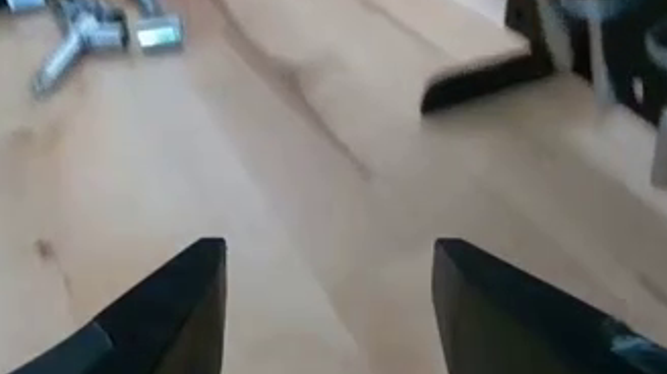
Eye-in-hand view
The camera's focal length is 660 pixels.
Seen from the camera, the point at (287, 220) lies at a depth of 272 millimeters.
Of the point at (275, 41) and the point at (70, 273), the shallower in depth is the point at (70, 273).
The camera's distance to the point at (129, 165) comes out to 305 millimeters.
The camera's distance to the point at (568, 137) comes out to 302 millimeters.
